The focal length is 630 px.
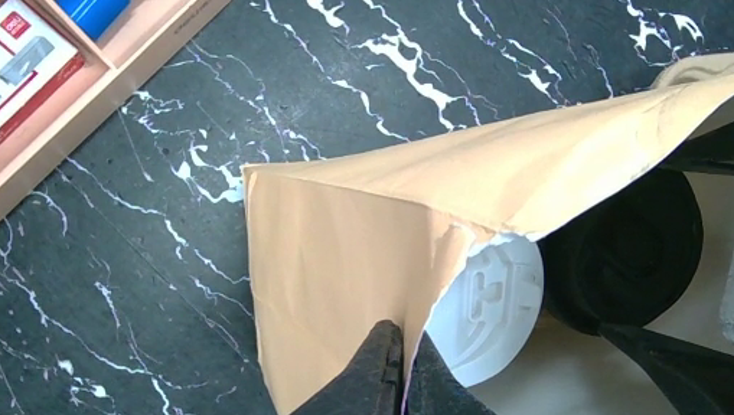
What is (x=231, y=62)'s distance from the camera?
14.78 inches

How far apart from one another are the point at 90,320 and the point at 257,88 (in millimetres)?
161

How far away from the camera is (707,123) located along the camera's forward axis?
0.206 metres

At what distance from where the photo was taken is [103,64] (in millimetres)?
325

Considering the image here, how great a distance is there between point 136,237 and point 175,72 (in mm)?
96

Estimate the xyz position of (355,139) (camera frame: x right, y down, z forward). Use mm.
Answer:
(-6, -41, 386)

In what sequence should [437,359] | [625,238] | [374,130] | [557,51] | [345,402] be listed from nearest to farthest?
1. [345,402]
2. [437,359]
3. [625,238]
4. [374,130]
5. [557,51]

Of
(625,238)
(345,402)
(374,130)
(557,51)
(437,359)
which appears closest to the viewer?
(345,402)

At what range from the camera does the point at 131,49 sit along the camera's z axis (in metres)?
0.361

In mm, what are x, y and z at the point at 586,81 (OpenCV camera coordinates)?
(149, -85, 421)

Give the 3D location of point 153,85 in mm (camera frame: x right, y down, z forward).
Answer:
(-119, -67, 366)

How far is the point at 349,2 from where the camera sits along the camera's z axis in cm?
39.2

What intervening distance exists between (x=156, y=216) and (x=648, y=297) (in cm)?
26.3

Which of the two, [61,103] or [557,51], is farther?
[557,51]

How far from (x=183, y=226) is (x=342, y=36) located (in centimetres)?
14.8

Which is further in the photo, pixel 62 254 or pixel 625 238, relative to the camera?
pixel 62 254

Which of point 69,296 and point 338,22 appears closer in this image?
point 69,296

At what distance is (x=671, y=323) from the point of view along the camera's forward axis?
273 mm

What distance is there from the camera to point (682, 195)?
0.862ft

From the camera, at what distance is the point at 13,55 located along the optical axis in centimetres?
31.3

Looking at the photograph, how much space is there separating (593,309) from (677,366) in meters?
0.054

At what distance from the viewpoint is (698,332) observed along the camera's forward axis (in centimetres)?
26.1
